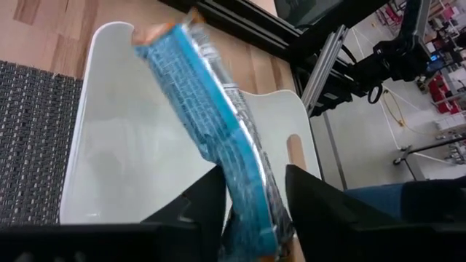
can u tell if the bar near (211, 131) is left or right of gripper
left

